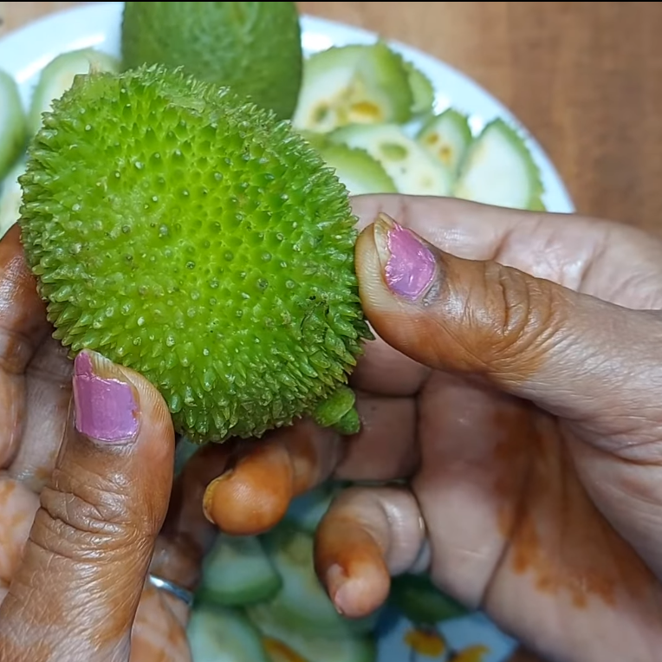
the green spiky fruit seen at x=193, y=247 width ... 5.2 centimetres
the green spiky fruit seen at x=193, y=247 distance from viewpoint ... 21.5 centimetres
